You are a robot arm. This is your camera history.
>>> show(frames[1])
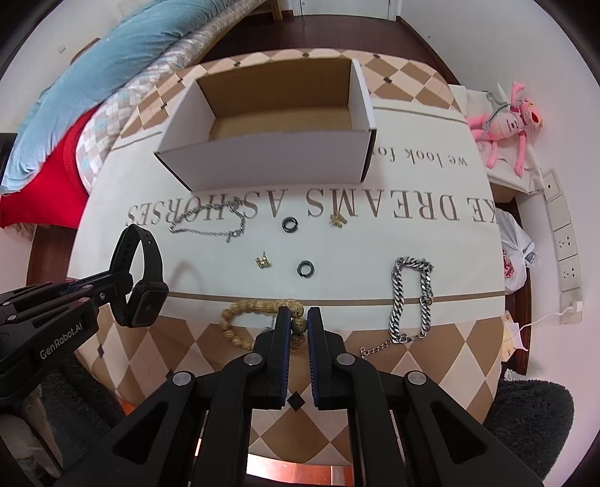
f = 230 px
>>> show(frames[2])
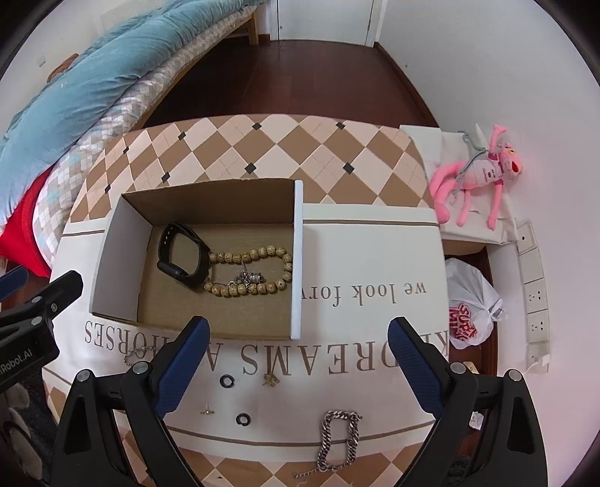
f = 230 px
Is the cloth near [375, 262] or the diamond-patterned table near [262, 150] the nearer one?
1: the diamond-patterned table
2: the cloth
2
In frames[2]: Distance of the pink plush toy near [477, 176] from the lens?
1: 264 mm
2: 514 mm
2
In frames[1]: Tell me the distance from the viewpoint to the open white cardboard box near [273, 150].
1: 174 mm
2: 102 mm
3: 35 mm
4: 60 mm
1
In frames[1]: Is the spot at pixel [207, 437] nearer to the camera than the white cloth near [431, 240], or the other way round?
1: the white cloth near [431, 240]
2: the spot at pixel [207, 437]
2
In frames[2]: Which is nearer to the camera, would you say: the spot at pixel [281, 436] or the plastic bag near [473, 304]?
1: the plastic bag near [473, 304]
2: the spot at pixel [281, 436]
2
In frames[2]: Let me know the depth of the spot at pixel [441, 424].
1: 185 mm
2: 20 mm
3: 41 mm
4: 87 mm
3
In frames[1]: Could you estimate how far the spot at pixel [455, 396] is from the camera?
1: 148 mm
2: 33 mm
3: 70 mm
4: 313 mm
1
